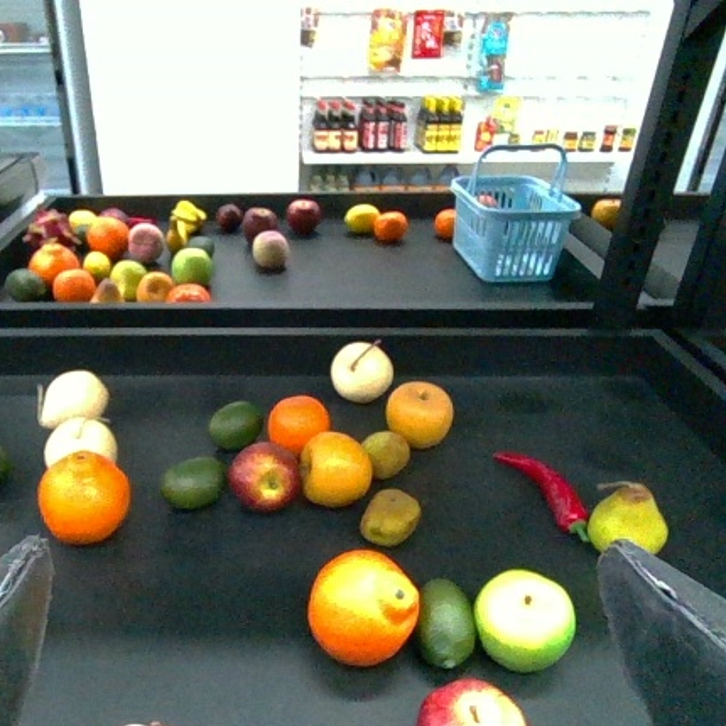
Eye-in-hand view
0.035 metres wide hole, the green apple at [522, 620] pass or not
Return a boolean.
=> False
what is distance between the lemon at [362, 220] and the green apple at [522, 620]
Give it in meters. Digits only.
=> 1.294
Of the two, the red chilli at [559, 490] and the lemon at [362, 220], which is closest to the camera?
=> red chilli
